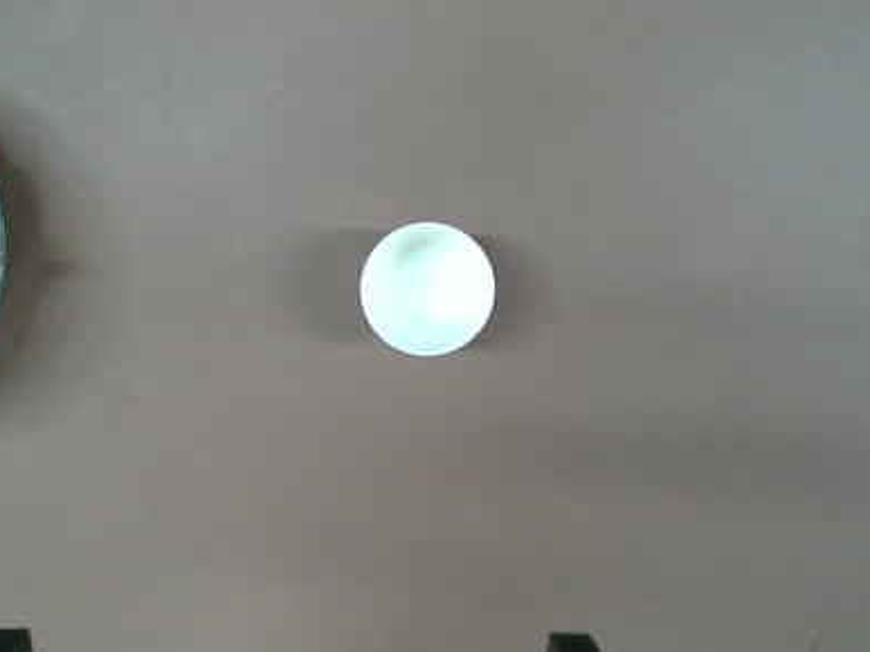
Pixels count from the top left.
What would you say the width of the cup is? about 7.6 cm
